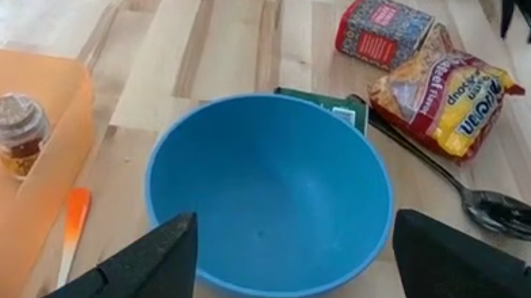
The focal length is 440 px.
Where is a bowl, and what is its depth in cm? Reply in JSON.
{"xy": [267, 197], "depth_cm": 33.0}
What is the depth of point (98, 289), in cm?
6.7
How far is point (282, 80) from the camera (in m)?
0.433
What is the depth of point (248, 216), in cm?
31.9
